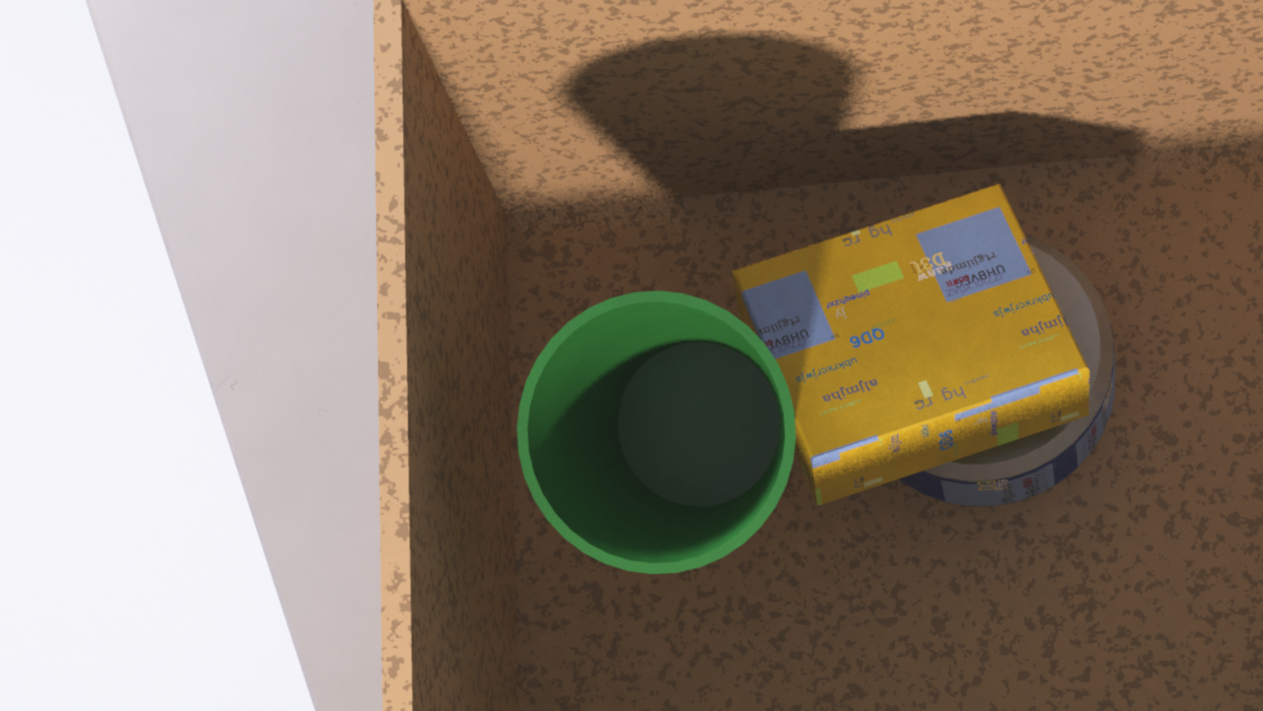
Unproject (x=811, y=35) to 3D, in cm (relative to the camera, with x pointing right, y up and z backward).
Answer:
(5.4, 9.7, -103.9)

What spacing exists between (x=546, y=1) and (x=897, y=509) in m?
0.21

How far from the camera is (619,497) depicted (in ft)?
3.33

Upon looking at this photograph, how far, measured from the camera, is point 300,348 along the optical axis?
3.797 ft

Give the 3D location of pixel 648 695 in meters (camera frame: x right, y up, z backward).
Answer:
(0.005, -0.108, -1.095)

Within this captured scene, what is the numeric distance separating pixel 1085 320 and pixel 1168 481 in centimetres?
6.0

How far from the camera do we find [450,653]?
99.1cm

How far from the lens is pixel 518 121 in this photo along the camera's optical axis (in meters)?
1.09

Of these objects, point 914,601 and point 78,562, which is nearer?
point 914,601

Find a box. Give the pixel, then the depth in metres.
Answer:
(915,343), 1.042 metres

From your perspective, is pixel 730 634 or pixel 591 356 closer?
pixel 591 356

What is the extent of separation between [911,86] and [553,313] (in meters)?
0.15

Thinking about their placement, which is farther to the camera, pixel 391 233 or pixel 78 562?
pixel 78 562

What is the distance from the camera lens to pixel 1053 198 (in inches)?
44.56

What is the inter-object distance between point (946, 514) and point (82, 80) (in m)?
1.03

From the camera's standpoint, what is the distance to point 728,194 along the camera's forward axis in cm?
115.0

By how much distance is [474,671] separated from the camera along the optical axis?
102.6 cm

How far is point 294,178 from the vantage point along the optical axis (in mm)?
1180
